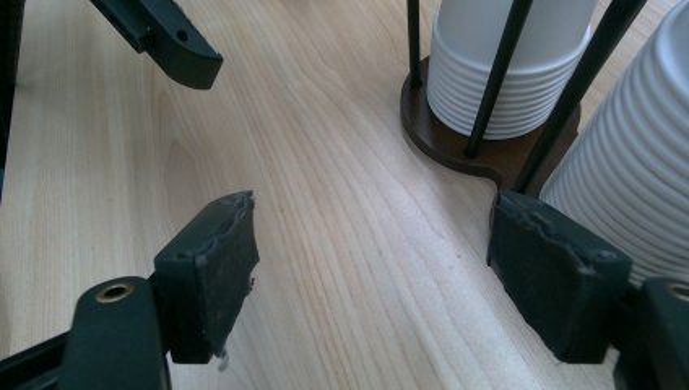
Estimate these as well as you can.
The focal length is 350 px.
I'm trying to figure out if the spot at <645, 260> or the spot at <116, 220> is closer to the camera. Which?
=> The spot at <645, 260>.
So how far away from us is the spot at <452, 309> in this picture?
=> About 173 millimeters.
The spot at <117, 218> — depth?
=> About 227 millimeters.
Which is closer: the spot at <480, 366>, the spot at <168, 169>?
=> The spot at <480, 366>.
